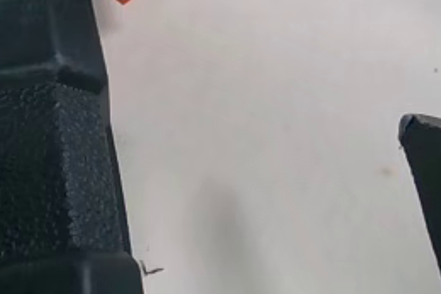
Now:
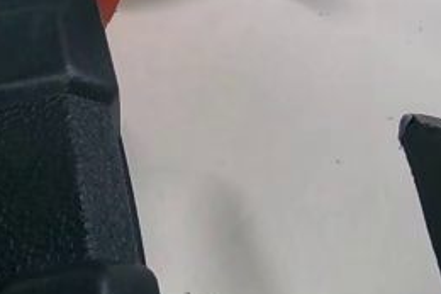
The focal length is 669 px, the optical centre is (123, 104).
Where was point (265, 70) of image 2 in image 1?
[263, 47]
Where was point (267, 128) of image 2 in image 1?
[266, 106]
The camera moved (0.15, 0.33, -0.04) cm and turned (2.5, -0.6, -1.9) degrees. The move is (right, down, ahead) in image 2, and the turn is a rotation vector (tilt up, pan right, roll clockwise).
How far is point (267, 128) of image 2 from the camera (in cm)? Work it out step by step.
Match in image 1: (266, 106)
Lens distortion: small
Without the rotation = (266, 106) rotated by (-2.5, 0.6, 1.9) degrees = (273, 140)
Parallax in y = 140 - 128 = 12 px
Pixels from centre = 140 - 104 = 36 px
Depth = (focal length * move down - pixels from centre * move ahead) / parallax = (669 * 0.33 - 36 * (-0.04)) / 12 = (220.77 - (-1.44)) / 12 = 222.21 / 12 = 18.5 cm
